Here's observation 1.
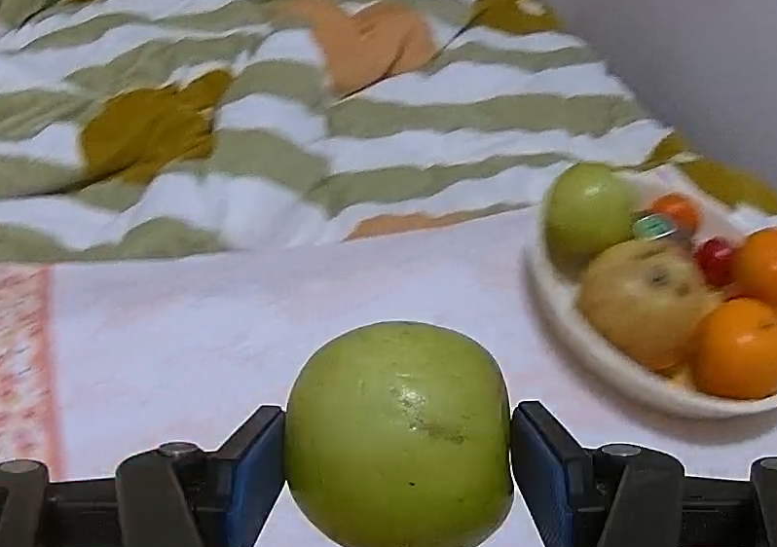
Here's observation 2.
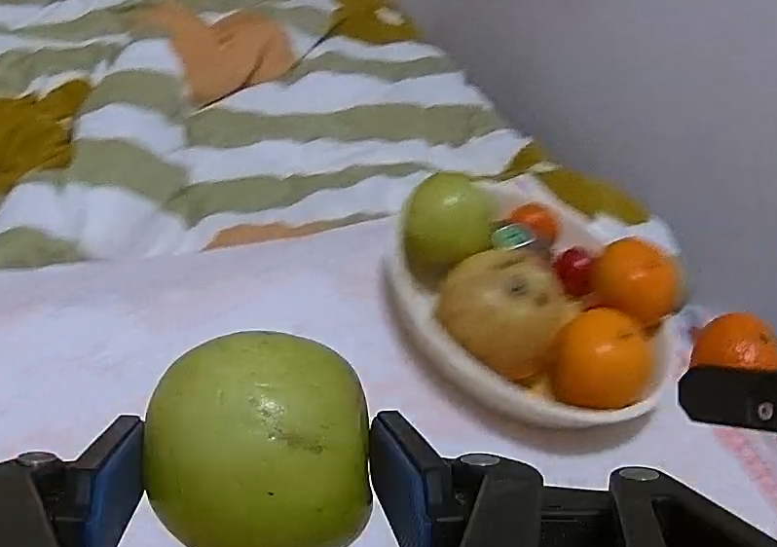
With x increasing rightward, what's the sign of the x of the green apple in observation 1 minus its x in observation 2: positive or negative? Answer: positive
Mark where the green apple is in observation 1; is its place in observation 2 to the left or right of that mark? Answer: left
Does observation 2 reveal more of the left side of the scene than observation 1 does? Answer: no
